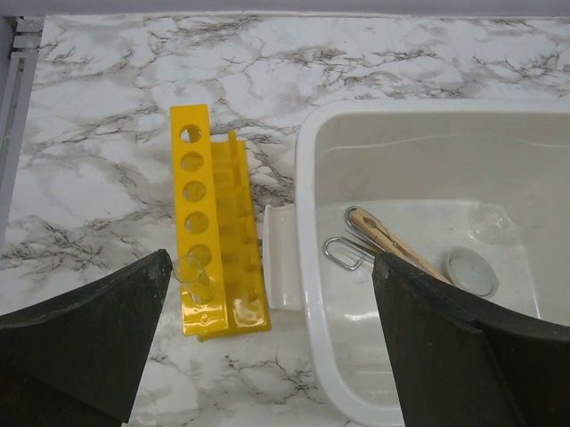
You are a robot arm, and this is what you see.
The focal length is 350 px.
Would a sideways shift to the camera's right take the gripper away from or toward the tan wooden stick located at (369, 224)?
toward

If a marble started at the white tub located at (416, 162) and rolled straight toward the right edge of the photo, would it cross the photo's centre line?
no

